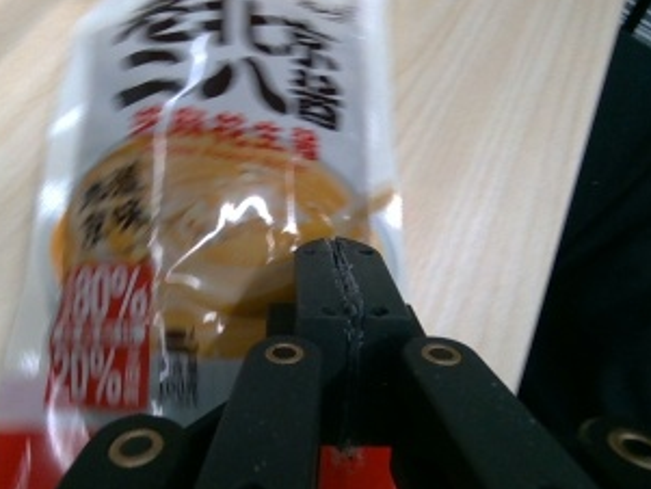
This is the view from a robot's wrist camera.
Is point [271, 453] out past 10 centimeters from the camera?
Nope.

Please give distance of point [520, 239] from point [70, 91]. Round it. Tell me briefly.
Straight-line distance, point [520, 239] to point [70, 91]: 13 centimeters.

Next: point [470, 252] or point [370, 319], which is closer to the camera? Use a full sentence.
From the camera's viewpoint, the closer of point [470, 252] and point [370, 319] is point [370, 319].

